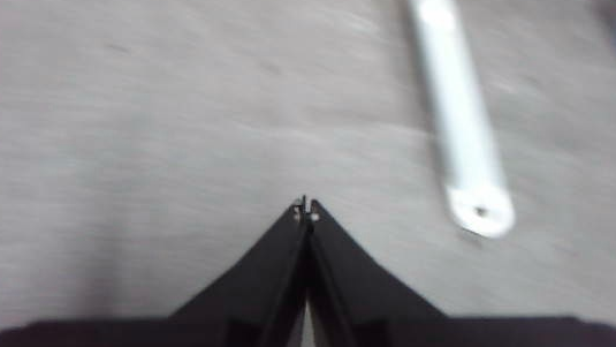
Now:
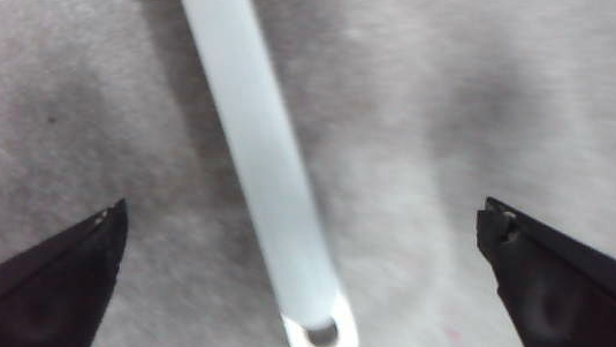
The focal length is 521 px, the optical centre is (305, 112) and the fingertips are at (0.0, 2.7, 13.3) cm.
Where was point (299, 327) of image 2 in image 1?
[471, 198]
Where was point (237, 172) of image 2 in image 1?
[443, 111]
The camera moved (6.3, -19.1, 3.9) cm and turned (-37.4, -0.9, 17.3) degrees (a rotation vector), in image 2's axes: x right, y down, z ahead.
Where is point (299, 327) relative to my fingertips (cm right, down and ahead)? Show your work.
Same point in image 1: (471, 198)
Lens distortion: small
With the camera's turn undone = (471, 198) rotated by (37.4, 0.9, -17.3) degrees = (469, -229)
Disparity in y = -229 - 327 = -556 px
Pixels from centre = -229 - 112 = -341 px
Depth = (focal length · move down - pixels from centre · move ahead) / disparity = (521 · (-19.1) - (-341) · 3.9) / (-556) = (-9951.1 - (-1329.9)) / (-556) = -8621.2 / (-556) = 15.5 cm
Right of the camera = (x - centre x) · depth / focal length = (299 - 305) · 15.5 / 521 = -0.2 cm
Down from the camera = (y - centre y) · depth / focal length = (327 - 112) · 15.5 / 521 = 6.4 cm
Offset = (right, down, depth) - fingertips = (-0.2, 6.4, 15.5) - (0.0, 2.7, 13.3) = (-0.2, 3.7, 2.2) cm
Would closing now pinch that exact spot? no
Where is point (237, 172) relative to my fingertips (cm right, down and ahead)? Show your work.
Same point in image 1: (443, 111)
Lens distortion: small
With the camera's turn undone = (443, 111) rotated by (37.4, 0.9, -17.3) degrees = (423, -346)
Disparity in y = -346 - 172 = -518 px
Pixels from centre = -346 - 112 = -458 px
Depth = (focal length · move down - pixels from centre · move ahead) / disparity = (521 · (-19.1) - (-458) · 3.9) / (-518) = (-9951.1 - (-1786.2)) / (-518) = -8164.9 / (-518) = 15.8 cm
Right of the camera = (x - centre x) · depth / focal length = (237 - 305) · 15.8 / 521 = -2.1 cm
Down from the camera = (y - centre y) · depth / focal length = (172 - 112) · 15.8 / 521 = 1.8 cm
Offset = (right, down, depth) - fingertips = (-2.1, 1.8, 15.8) - (0.0, 2.7, 13.3) = (-2.1, -0.9, 2.5) cm
Would closing now pinch that exact spot? no
